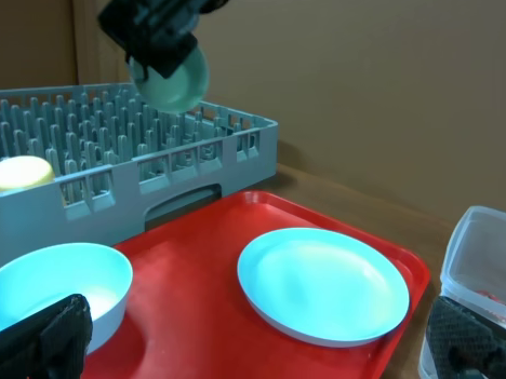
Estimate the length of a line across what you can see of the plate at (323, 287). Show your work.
Actual size ≈ 17.8 cm
Opposite edges: (238, 270), (408, 304)
Size in the image = √((408 - 238)² + (304 - 270)²) = 173 px
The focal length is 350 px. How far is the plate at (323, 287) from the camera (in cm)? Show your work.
Distance from the camera = focal length × actual size / size in the image = 350 × 17.8 / 173 = 36.0 cm
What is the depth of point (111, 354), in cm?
29.0
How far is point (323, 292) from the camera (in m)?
0.382
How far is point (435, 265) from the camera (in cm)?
45.4
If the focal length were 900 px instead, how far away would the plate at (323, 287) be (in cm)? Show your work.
Distance from the camera = focal length × actual size / size in the image = 900 × 17.8 / 173 = 92.6 cm
